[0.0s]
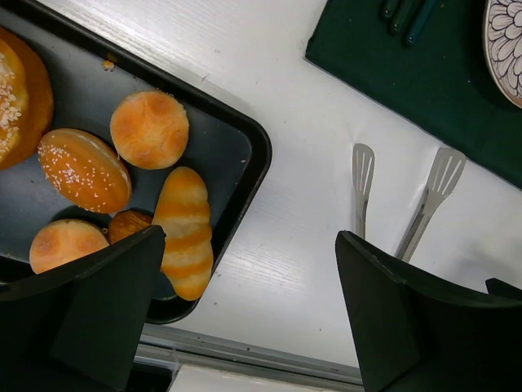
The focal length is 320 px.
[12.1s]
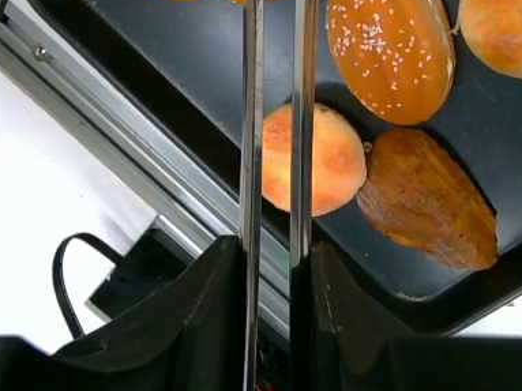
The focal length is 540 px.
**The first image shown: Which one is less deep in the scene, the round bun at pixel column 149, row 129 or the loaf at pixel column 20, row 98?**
loaf

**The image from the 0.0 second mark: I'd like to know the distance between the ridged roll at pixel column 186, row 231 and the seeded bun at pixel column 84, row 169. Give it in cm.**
9.9

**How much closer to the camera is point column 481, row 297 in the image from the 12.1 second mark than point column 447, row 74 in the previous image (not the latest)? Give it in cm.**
5.0

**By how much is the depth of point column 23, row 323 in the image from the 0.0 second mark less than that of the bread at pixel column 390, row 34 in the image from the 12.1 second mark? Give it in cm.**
16.5

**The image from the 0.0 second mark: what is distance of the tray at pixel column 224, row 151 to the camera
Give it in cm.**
32.5

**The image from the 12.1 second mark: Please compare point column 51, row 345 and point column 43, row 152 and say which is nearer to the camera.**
point column 43, row 152

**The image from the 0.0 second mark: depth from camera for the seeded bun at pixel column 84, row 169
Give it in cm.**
25.5

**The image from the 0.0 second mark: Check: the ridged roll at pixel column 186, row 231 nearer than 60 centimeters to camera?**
Yes.

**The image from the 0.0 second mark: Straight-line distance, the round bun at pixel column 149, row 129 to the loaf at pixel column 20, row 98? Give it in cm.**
8.8

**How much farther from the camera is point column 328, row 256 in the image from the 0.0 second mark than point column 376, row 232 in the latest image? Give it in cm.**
7.6

